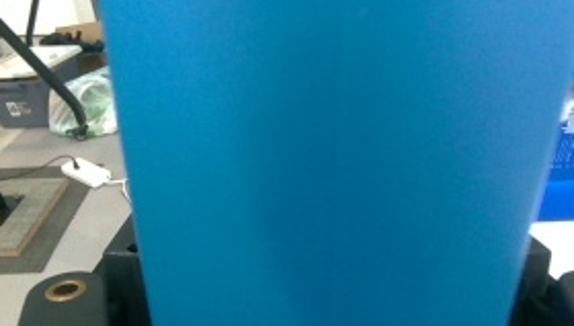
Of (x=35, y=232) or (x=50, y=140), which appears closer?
(x=35, y=232)

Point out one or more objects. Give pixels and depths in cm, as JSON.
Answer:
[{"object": "bottle", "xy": [345, 173], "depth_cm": 5.4}]

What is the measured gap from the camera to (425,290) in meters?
0.062

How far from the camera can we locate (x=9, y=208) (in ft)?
5.435

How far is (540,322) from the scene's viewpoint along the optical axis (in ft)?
0.252

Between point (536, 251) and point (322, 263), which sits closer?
point (322, 263)

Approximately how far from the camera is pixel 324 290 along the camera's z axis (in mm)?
61

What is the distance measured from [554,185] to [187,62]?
0.401 m

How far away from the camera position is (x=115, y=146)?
2067 millimetres

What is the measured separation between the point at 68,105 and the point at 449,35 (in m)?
2.311

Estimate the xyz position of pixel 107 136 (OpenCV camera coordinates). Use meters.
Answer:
(-0.892, -0.132, 2.175)

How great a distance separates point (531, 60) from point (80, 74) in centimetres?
282.6

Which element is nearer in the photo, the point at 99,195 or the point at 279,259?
the point at 279,259

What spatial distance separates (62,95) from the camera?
205.4cm

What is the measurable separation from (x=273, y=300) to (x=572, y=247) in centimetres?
39.1

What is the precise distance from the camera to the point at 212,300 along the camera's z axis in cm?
6.1

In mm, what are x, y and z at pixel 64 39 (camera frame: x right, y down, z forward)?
(-1474, -814, 2903)

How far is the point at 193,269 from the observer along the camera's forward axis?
5.9 centimetres
